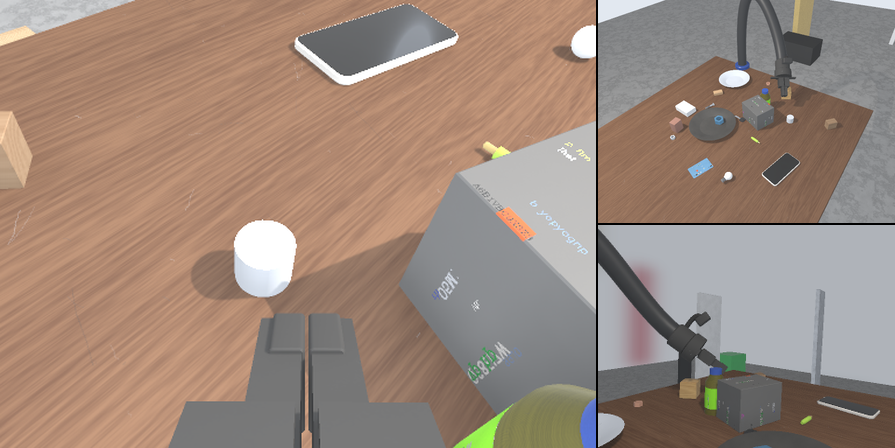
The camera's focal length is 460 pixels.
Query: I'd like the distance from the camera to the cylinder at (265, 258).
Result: 0.231 metres
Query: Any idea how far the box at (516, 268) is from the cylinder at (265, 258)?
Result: 0.113 metres
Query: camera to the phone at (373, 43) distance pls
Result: 0.406 metres
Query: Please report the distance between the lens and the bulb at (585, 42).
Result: 0.425 metres
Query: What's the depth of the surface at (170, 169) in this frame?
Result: 0.299 metres
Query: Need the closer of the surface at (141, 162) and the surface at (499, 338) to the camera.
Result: the surface at (499, 338)
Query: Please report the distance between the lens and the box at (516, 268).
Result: 0.179 metres
